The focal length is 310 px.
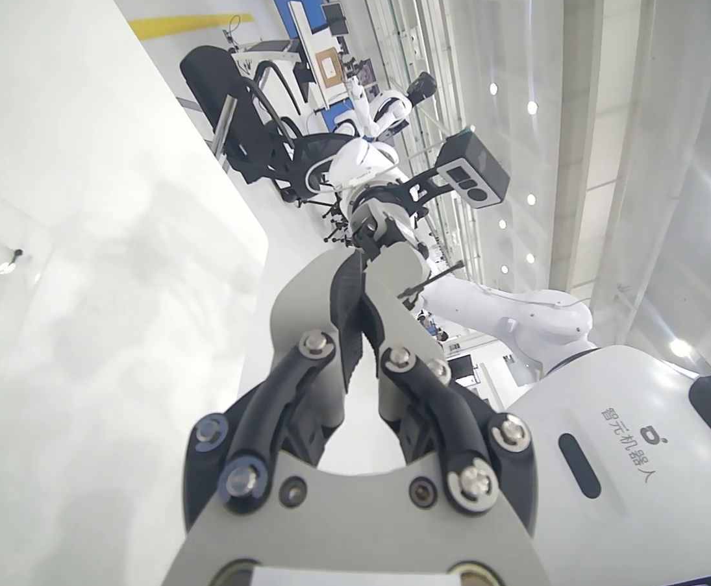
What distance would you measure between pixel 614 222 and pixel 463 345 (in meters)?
2.92

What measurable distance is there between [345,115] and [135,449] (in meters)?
2.78

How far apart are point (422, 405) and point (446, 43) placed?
20.975 feet

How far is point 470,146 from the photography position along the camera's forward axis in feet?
0.80

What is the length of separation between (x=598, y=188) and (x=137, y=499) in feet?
16.66

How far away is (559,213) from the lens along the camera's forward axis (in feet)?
15.22

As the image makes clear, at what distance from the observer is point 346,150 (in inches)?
14.93

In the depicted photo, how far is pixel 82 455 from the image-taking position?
23.2 cm

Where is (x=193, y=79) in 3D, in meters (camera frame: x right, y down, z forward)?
(-0.503, -0.661, 0.899)

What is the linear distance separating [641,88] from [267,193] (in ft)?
12.96

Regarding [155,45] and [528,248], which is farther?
[528,248]

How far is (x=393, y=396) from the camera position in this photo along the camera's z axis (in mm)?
88

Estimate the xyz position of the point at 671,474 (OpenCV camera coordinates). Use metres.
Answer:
(0.309, 0.180, 0.280)

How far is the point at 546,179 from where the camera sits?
4501 millimetres

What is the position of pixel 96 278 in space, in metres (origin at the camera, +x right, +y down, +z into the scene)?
(-0.244, -0.014, 0.284)

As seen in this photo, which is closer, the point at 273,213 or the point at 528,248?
the point at 273,213

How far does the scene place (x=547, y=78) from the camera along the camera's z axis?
3.69m

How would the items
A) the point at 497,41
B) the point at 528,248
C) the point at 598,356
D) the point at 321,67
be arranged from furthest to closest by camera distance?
the point at 528,248 > the point at 497,41 > the point at 321,67 > the point at 598,356

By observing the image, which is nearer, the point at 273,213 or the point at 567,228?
the point at 273,213

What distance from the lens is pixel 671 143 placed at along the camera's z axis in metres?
2.73

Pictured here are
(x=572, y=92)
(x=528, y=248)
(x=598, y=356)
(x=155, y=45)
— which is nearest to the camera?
(x=598, y=356)

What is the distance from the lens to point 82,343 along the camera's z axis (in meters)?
0.26

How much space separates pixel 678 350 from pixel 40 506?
5.27 meters
